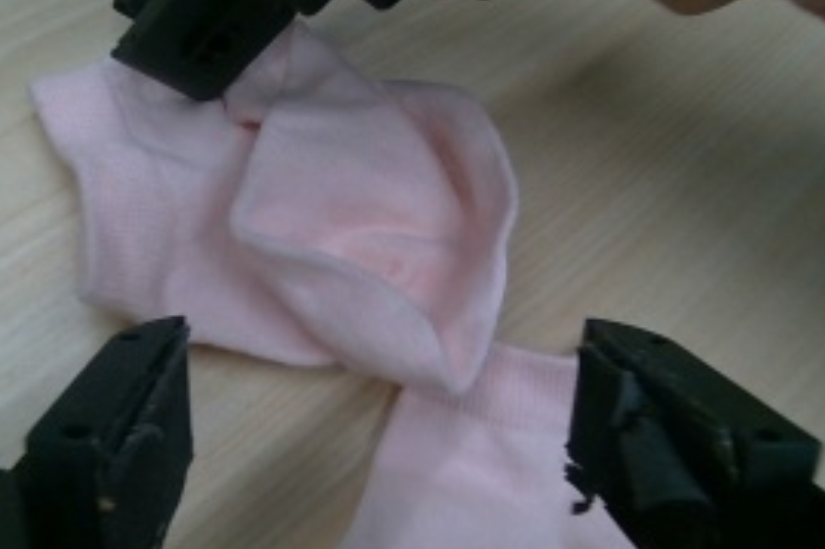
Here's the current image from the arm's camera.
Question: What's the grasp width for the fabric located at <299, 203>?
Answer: ~0.106 m.

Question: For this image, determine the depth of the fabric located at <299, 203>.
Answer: ~0.156 m.

